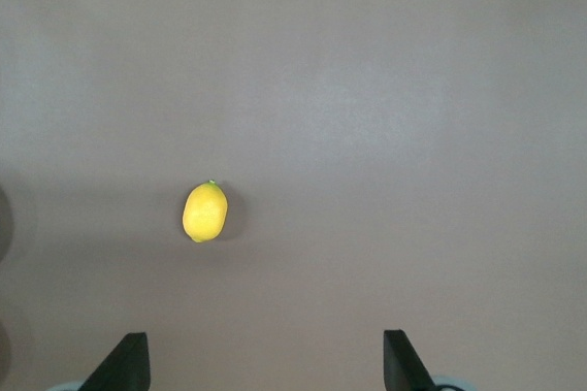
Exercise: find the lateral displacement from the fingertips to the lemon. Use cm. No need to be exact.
left by 11

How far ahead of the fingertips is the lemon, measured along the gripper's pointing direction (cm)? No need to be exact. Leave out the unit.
40

